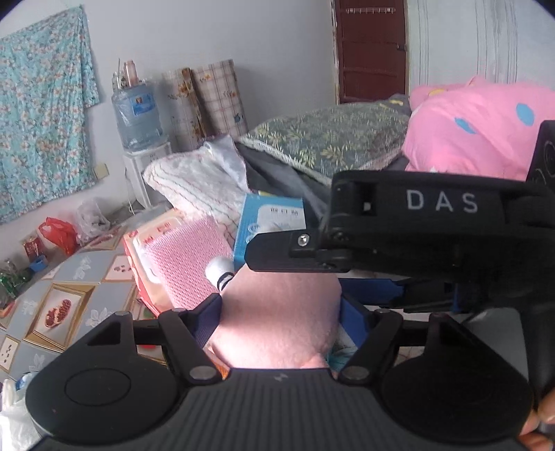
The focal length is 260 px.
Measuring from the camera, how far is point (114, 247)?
39.9cm

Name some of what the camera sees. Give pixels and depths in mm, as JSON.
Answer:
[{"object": "pink plush toy", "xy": [278, 316], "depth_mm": 125}]

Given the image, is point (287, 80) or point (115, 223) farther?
point (287, 80)

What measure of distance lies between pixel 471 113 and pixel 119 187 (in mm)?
1771

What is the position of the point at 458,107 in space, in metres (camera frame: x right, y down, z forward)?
(0.352, -0.262, 0.384)

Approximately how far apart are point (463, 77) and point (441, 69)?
199 millimetres

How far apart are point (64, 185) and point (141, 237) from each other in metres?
1.416

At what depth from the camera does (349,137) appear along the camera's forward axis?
51.3 cm

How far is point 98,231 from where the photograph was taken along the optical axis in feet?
4.098

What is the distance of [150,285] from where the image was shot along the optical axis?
0.862ft

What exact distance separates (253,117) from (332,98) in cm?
100.0

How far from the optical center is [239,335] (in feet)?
0.412

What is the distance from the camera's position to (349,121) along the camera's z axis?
569mm

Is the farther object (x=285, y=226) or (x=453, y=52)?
(x=453, y=52)

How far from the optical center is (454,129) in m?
0.360

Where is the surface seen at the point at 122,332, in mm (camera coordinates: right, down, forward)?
(-55, 33, 73)

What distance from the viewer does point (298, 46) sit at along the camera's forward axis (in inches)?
69.91

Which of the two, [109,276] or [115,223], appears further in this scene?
[115,223]
